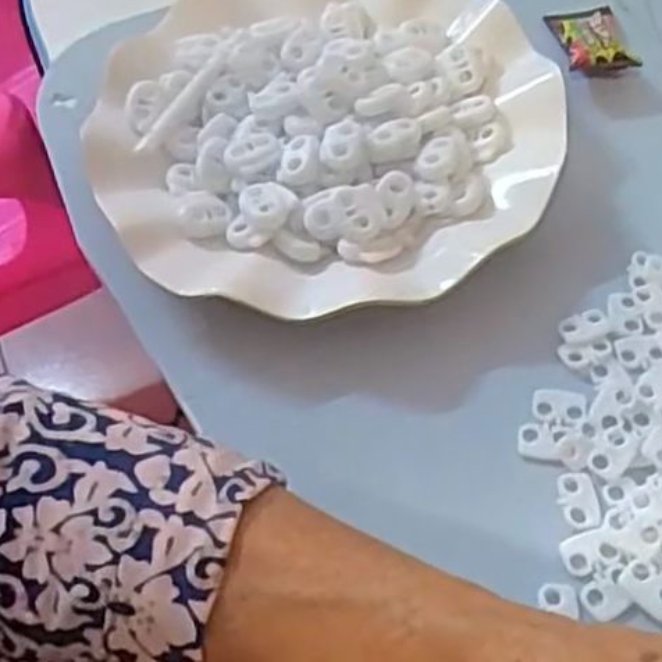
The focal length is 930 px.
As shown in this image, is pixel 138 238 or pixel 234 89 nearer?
pixel 138 238

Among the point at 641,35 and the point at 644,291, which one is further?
the point at 641,35

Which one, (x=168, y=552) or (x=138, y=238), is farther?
(x=138, y=238)

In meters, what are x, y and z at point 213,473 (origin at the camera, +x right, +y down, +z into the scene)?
(-0.032, 0.039, 0.268)

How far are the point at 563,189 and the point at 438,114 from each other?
0.059 metres

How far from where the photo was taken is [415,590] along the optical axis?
0.767ft

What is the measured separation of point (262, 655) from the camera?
246 millimetres

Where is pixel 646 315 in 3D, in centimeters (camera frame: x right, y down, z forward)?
(11.3, -0.6, 32.6)

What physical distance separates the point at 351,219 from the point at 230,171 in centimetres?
5.6

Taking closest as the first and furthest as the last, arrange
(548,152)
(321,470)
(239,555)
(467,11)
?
(239,555) → (321,470) → (548,152) → (467,11)

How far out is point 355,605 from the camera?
23.3 cm

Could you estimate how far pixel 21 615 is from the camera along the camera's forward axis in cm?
26.6

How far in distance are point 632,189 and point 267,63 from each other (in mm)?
157

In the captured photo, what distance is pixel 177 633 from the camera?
25.3 centimetres

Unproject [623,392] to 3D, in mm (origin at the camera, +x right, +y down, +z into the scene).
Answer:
(100, 21, 311)

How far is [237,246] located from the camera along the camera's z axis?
1.127 ft

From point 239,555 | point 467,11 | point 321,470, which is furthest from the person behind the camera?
point 467,11

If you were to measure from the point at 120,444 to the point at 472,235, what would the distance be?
14.3 centimetres

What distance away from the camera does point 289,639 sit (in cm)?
24.1

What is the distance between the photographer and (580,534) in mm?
287

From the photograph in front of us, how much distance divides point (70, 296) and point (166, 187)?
1.482 ft

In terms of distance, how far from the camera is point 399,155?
0.346m

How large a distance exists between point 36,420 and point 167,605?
0.227ft
